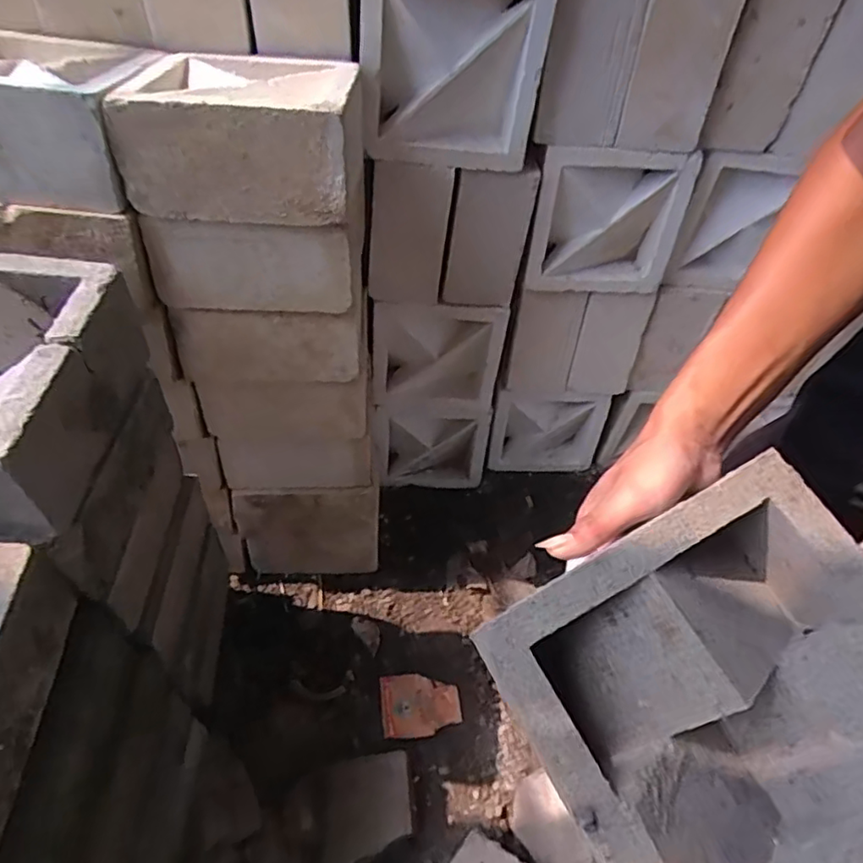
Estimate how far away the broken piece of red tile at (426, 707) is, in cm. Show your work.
Edge pixels: (380, 707), (461, 708)
True span ~ 11.6 cm
Span in pixels = sqrt((461 - 380)**2 + (708 - 707)**2) = 81 px
Focal length ~ 600 px
Depth = focal length * true span / span in pixels = 600 * 11.6 / 81 = 85.9 cm
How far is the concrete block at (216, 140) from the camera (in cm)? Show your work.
Edge pixels: (106, 134), (363, 145)
True span ~ 25.1 cm
Span in pixels = sqrt((363 - 106)**2 + (145 - 134)**2) = 257 px
Depth = focal length * true span / span in pixels = 600 * 25.1 / 257 = 58.6 cm
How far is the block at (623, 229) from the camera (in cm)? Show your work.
Edge pixels: (524, 287), (699, 152)
True span ~ 30.6 cm
Span in pixels = sqrt((699 - 524)**2 + (287 - 152)**2) = 221 px
Depth = focal length * true span / span in pixels = 600 * 30.6 / 221 = 83.1 cm
